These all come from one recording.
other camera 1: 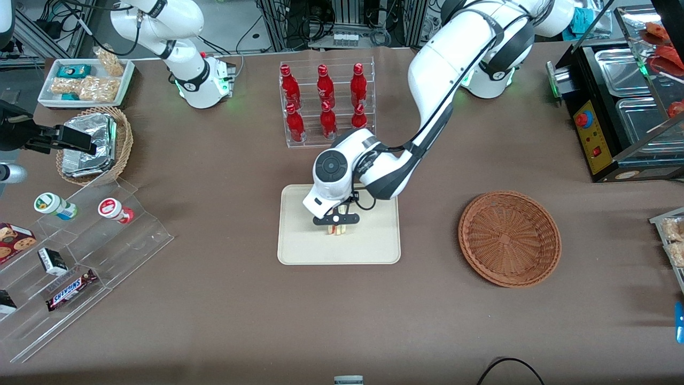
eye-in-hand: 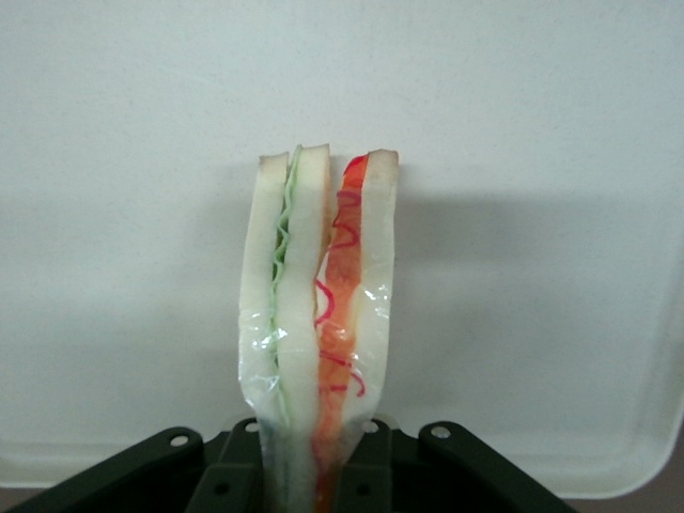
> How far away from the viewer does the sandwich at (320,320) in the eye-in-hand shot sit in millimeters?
111
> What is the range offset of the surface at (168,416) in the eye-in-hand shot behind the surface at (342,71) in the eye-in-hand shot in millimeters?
45
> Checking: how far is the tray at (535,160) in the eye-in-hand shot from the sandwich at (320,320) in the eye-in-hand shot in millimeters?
121
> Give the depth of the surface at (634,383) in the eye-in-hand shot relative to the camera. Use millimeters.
202
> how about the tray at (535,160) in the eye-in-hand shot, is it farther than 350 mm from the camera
No.
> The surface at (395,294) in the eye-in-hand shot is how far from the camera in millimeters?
187
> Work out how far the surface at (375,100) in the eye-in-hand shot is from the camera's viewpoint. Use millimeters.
168
